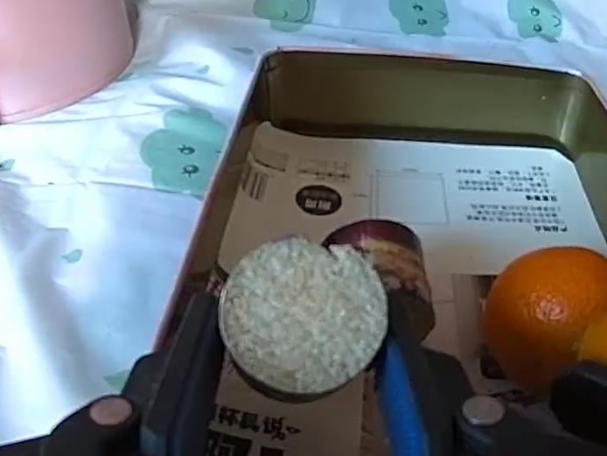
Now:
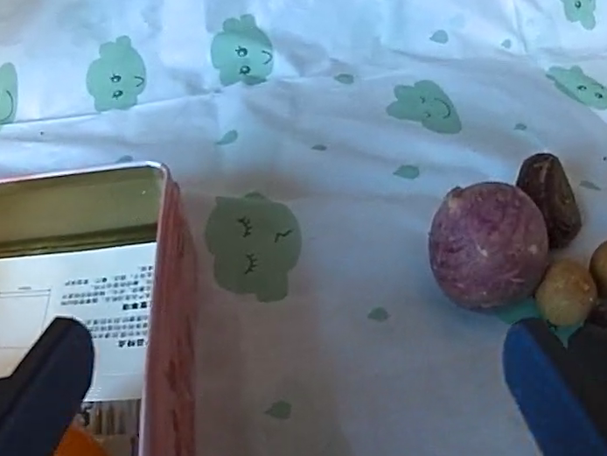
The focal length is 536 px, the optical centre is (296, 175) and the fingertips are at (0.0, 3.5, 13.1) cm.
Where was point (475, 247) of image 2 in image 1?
out of view
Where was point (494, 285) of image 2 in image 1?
out of view
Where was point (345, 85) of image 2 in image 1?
out of view
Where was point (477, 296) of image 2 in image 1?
out of view
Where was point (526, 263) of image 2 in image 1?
out of view
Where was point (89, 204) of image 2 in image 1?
[475, 100]
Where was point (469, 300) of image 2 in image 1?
out of view
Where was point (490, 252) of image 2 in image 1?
out of view
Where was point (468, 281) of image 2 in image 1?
out of view
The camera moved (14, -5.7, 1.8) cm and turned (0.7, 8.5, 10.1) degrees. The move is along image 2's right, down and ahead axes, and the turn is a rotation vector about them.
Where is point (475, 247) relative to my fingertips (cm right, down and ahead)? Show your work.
In image 1: out of view, so can't triangulate
Depth ≈ 18.0 cm
Right of the camera ≈ 6.3 cm
Down from the camera ≈ 2.5 cm
From the fingertips = (right, down, depth) - fingertips = (6.3, 2.5, 18.0) - (0.0, 3.5, 13.1) = (6.3, -1.0, 4.9) cm
If I closed now, would that point be between the fingertips? no
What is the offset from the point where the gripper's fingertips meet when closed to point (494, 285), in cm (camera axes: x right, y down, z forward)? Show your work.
In image 1: out of view, so can't triangulate
Depth ≈ 17.8 cm
Right of the camera ≈ 7.0 cm
Down from the camera ≈ 3.9 cm
From the fingertips = (right, down, depth) - fingertips = (7.0, 3.9, 17.8) - (0.0, 3.5, 13.1) = (7.0, 0.4, 4.7) cm
If I closed now, would that point be between the fingertips? no
